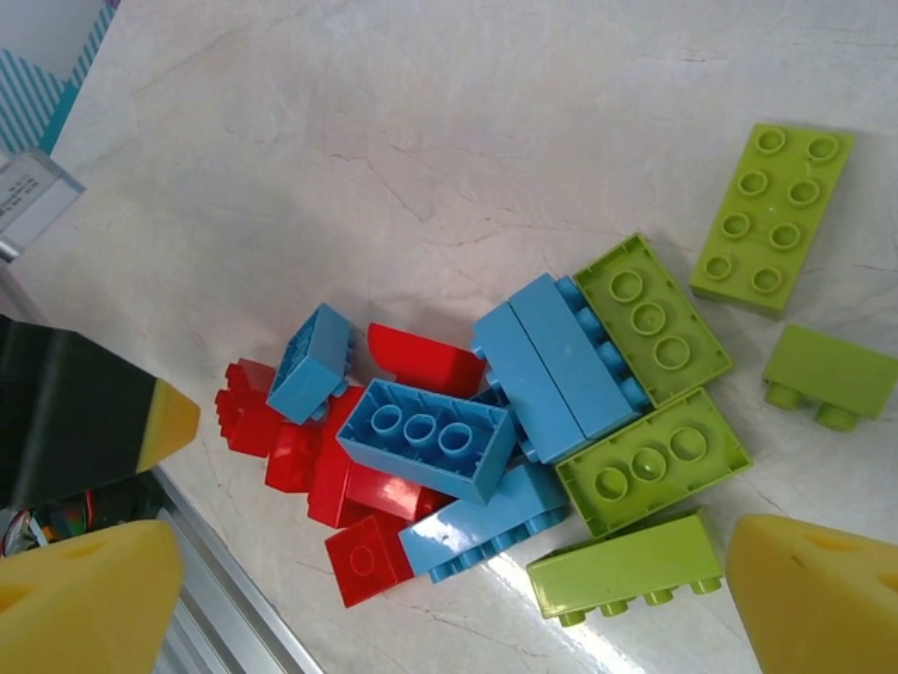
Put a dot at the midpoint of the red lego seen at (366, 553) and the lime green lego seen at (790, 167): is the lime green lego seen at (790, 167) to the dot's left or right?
right
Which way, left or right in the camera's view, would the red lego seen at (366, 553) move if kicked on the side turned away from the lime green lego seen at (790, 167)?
right
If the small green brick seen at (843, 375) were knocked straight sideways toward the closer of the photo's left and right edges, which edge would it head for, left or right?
right
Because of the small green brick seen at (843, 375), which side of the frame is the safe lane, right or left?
left
